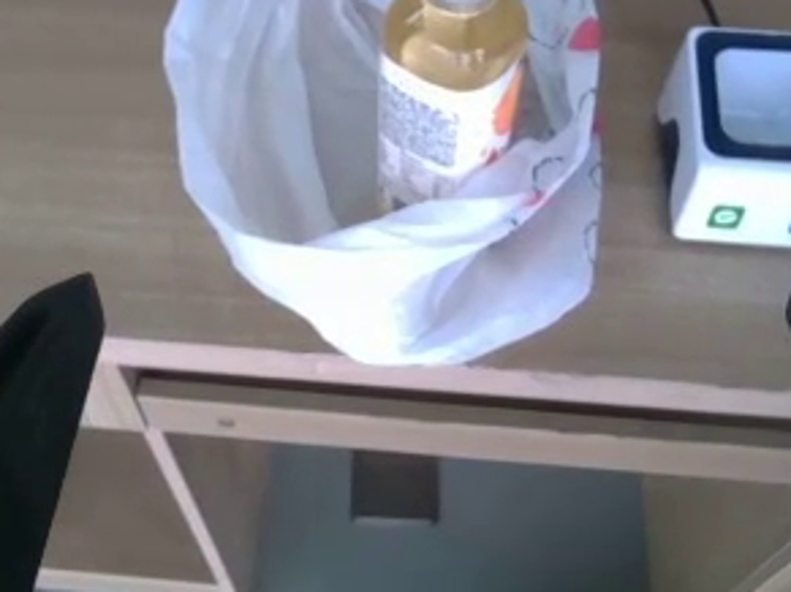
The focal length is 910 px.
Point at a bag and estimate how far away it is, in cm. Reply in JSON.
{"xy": [422, 283], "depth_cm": 43.2}
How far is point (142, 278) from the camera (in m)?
0.50
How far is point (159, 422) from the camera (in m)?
0.60
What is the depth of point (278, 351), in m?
0.47
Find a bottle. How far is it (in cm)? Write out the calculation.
Position in the image: (458, 20)
Endpoints: (381, 60), (520, 69)
Span in the image = sqrt((520 - 381)^2 + (69 - 60)^2) = 139 px
True span ≈ 6.4 cm
Distance = focal length * true span / span in the image = 910 * 6.4 / 139 = 41.9 cm
